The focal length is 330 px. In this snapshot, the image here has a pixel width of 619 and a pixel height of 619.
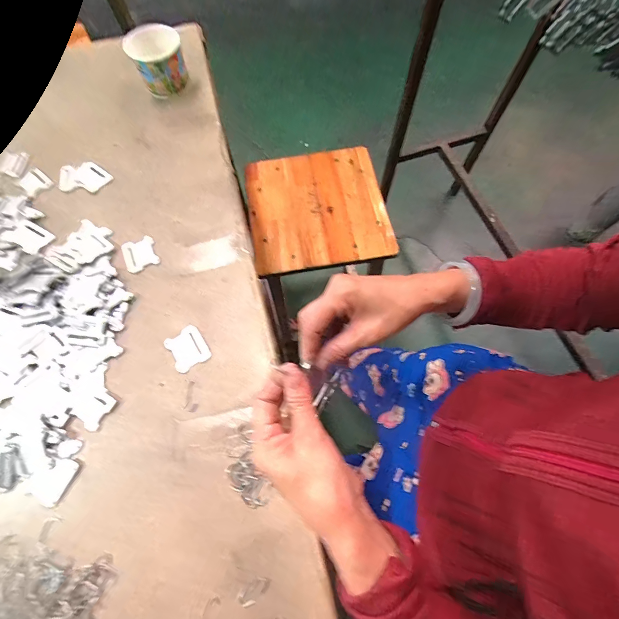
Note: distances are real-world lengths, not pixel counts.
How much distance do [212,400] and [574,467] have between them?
358 mm

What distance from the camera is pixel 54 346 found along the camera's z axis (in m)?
0.441

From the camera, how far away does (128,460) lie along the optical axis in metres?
0.396

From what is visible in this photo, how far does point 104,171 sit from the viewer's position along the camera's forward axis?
555 mm

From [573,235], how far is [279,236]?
1447 mm

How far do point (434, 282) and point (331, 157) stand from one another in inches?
22.85

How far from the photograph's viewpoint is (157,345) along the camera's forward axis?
0.445m

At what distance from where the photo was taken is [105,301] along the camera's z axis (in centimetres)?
45.9

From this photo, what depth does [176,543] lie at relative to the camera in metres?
0.363

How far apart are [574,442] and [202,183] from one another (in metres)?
0.543

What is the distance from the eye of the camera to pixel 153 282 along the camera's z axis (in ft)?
1.577

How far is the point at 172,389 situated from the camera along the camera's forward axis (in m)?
0.427

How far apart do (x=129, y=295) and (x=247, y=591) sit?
15.14 inches

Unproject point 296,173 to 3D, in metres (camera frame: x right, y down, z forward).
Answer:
(-0.030, -0.303, 0.740)

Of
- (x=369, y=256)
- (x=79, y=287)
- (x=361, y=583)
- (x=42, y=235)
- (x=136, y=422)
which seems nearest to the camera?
(x=361, y=583)

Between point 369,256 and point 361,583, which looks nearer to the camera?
point 361,583

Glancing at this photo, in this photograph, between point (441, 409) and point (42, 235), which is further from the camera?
point (42, 235)

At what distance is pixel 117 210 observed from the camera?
528 millimetres

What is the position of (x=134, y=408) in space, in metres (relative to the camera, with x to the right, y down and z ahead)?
(-0.219, 0.123, 0.419)

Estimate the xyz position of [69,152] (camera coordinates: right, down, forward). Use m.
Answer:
(-0.412, -0.270, 0.572)

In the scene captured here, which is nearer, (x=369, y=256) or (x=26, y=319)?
(x=26, y=319)

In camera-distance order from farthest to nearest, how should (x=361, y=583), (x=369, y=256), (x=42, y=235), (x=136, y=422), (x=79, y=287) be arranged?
(x=369, y=256) → (x=42, y=235) → (x=79, y=287) → (x=136, y=422) → (x=361, y=583)

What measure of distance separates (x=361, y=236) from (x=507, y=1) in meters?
0.628
